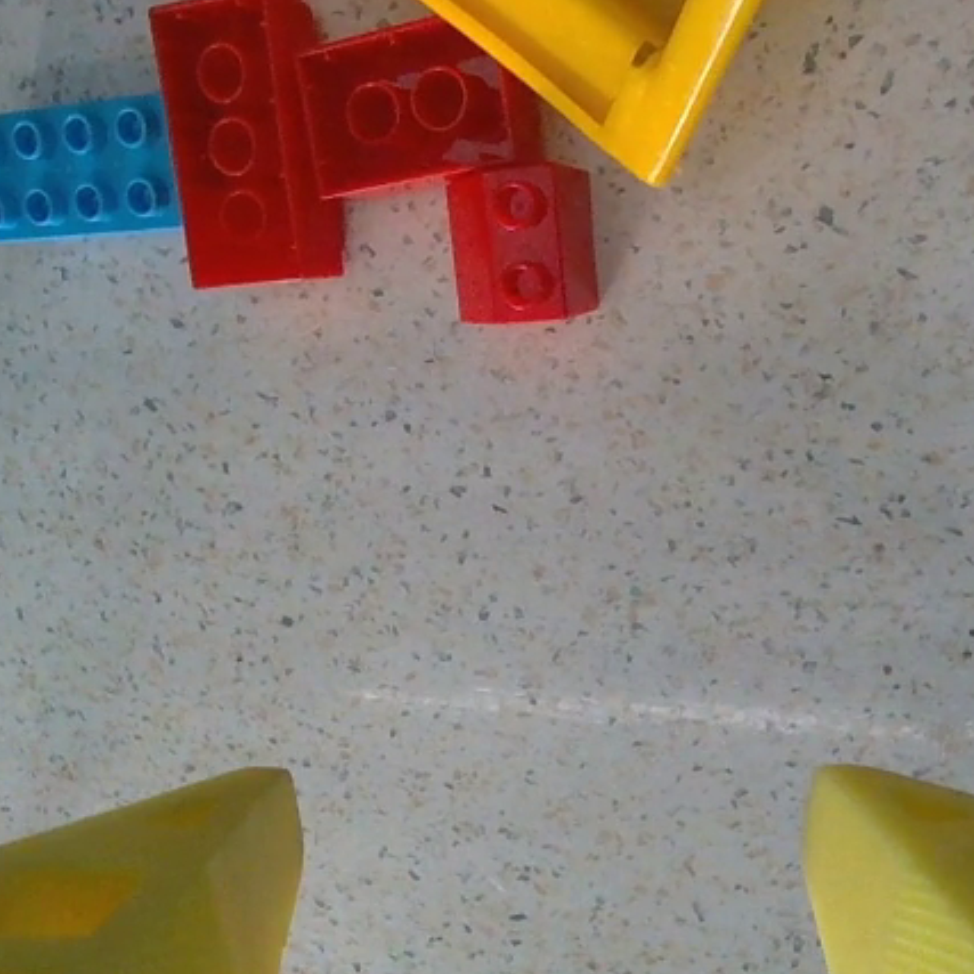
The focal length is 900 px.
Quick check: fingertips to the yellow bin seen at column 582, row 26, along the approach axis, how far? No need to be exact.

11 centimetres

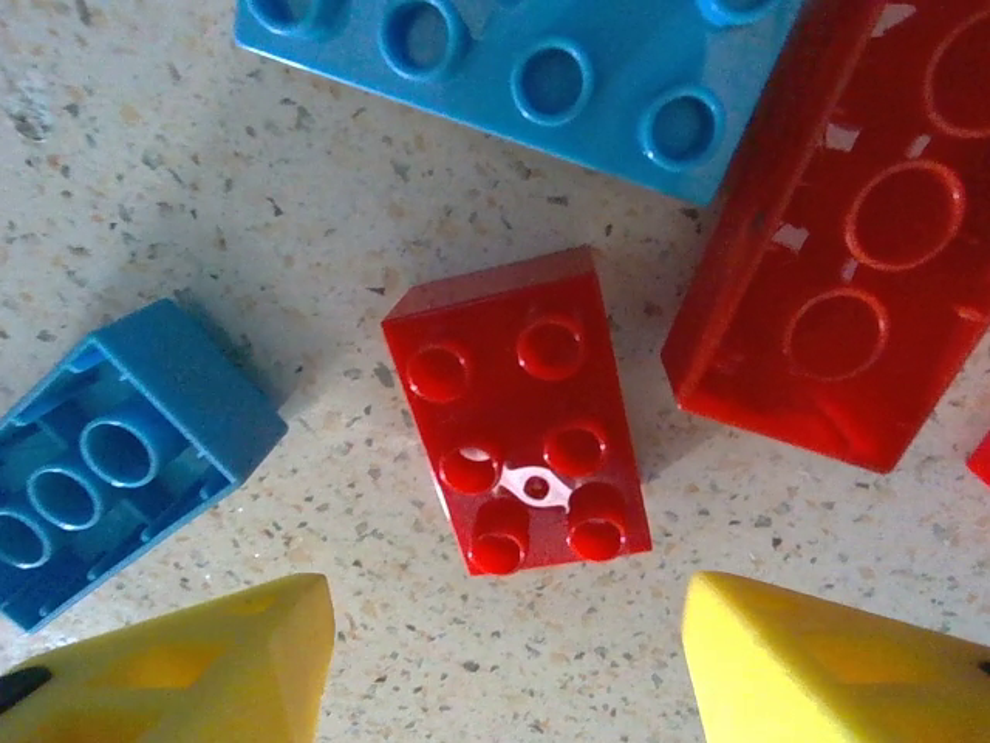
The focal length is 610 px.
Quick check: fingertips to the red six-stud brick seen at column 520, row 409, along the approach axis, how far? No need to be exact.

1 centimetre

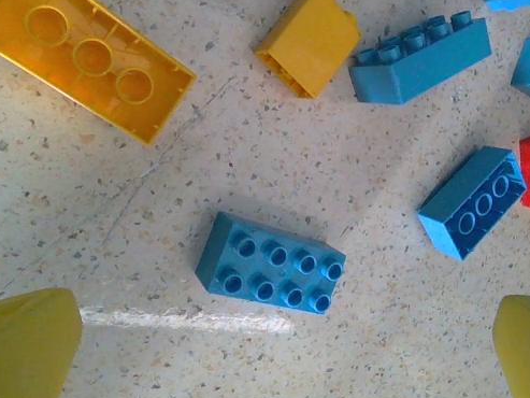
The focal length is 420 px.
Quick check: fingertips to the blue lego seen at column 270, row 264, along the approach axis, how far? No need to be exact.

8 centimetres

